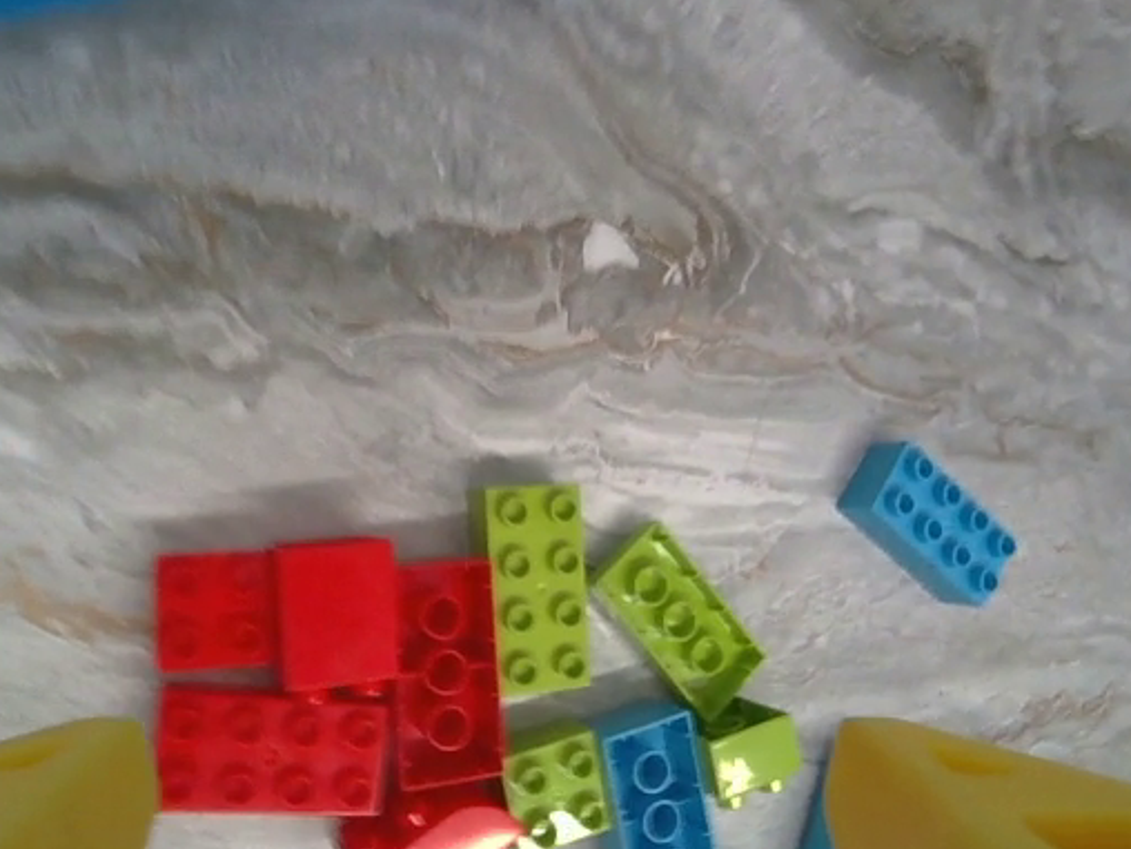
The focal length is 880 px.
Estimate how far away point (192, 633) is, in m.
0.236
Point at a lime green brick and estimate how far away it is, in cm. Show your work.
Position in the image: (651, 587)
Edge pixels: (648, 649), (714, 593)
Size in the image = √((714 − 648)² + (649 − 593)²) = 87 px
Physical size ≈ 3.0 cm
Distance = focal length × physical size / size in the image = 880 × 3.0 / 87 = 30.3 cm
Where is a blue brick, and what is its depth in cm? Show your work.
Position in the image: (902, 502)
Edge pixels: (861, 463), (999, 587)
Size in the image = √((999 − 861)² + (587 − 463)²) = 186 px
Physical size ≈ 6.9 cm
Distance = focal length × physical size / size in the image = 880 × 6.9 / 186 = 32.6 cm
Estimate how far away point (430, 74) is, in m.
0.292
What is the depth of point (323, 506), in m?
0.269
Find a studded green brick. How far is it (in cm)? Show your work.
Position in the image: (533, 524)
Edge pixels: (528, 486), (541, 691)
Size in the image = √((541 − 528)² + (691 − 486)²) = 205 px
Physical size ≈ 6.3 cm
Distance = focal length × physical size / size in the image = 880 × 6.3 / 205 = 27.0 cm
